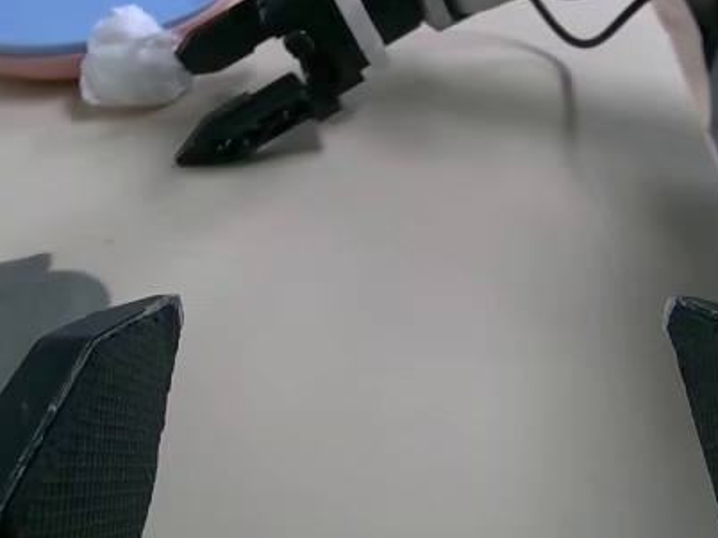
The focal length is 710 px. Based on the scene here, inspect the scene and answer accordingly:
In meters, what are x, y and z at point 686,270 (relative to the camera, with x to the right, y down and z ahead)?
(0.133, 0.001, 0.285)

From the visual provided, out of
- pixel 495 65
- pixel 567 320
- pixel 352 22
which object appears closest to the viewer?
pixel 567 320

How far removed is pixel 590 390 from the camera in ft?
0.80

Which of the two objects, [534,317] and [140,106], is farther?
[140,106]

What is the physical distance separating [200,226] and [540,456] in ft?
0.59

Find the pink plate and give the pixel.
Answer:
(38, 63)

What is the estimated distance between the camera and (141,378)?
0.09 meters

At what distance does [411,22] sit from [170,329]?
28.9cm

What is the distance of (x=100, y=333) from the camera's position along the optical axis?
8.0 cm

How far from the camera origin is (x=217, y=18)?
0.36 meters

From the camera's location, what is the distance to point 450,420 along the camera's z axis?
23.8 cm

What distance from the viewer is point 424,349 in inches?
10.28

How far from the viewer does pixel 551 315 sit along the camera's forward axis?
271 mm

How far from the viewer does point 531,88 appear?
399 millimetres

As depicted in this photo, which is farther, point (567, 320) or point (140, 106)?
point (140, 106)

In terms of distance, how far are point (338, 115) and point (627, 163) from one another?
0.501 ft

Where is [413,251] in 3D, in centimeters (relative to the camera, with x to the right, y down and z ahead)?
(2.3, -0.8, 30.2)

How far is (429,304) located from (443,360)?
2.9 cm
